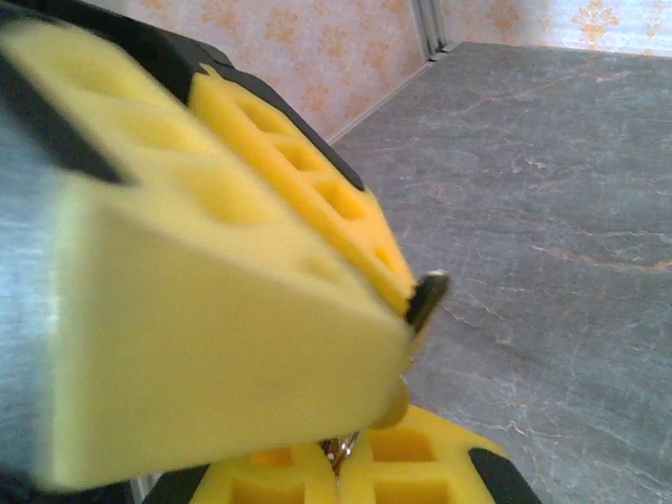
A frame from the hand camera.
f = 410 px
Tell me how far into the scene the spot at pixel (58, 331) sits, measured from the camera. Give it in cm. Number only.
3.4
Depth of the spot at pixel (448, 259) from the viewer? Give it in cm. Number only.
41.1
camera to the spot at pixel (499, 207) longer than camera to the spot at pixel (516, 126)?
no
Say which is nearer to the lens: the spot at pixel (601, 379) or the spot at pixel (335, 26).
spot at pixel (601, 379)
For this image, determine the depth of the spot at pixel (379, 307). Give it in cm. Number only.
5.2
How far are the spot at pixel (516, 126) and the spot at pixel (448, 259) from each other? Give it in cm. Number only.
21.7
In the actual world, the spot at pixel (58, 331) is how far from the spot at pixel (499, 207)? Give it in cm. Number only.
44.3
